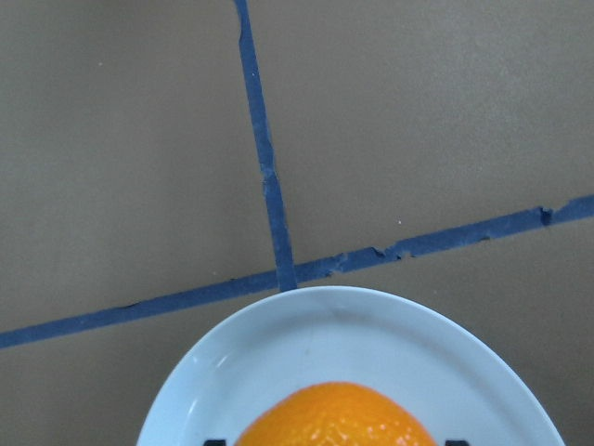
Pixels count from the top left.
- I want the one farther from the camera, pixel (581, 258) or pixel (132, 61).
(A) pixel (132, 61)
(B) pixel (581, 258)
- (A) pixel (132, 61)
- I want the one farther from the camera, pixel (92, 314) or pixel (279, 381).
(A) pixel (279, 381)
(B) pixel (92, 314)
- (B) pixel (92, 314)
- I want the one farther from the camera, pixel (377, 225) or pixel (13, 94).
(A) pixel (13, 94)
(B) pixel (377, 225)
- (A) pixel (13, 94)
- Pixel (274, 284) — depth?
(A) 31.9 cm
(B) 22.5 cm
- (B) 22.5 cm
